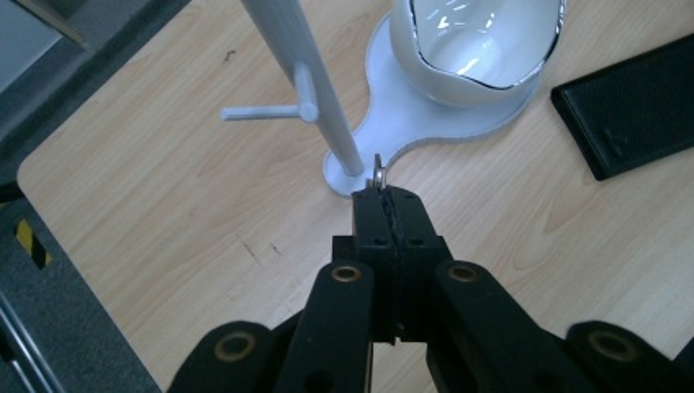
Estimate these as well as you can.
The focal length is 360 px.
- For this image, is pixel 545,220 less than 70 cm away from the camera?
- yes
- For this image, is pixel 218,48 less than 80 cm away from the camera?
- yes
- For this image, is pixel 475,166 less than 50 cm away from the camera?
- yes
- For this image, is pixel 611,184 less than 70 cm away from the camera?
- yes
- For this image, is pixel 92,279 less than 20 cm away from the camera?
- no
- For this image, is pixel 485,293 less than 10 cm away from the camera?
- yes
